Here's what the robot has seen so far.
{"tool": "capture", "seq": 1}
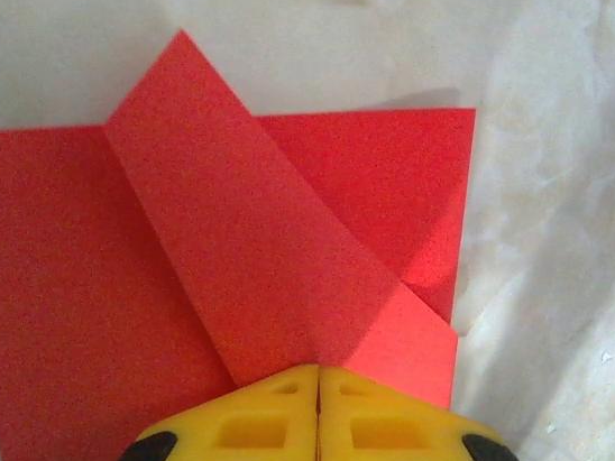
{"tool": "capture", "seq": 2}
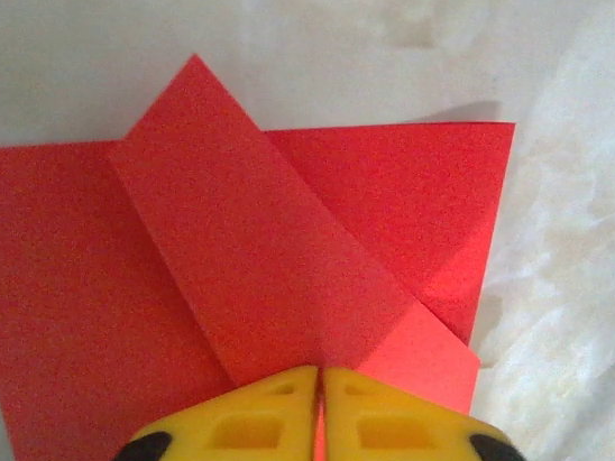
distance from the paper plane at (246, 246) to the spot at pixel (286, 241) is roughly 0.3 in
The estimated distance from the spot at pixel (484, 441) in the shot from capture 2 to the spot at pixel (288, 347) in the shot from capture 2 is 1.5 in.
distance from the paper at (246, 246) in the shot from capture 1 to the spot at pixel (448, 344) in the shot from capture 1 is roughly 2.8 in
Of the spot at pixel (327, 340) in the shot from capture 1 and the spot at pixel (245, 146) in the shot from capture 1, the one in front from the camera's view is the spot at pixel (245, 146) in the shot from capture 1.
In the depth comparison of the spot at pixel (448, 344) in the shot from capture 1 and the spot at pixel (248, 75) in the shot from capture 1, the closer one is the spot at pixel (248, 75) in the shot from capture 1.
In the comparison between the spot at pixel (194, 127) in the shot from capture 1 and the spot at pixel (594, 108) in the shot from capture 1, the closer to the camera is the spot at pixel (194, 127) in the shot from capture 1.
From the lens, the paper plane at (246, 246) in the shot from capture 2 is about 2.9 in away.
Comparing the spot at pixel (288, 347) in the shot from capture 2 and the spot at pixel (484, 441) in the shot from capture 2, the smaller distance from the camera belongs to the spot at pixel (484, 441) in the shot from capture 2.
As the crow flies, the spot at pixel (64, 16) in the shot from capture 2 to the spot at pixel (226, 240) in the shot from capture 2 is 1.5 in.
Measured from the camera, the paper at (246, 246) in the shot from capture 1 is 2.9 in away.
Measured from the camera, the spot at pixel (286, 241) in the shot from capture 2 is 3.1 in away.
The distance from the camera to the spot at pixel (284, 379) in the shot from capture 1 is 3.2 in.
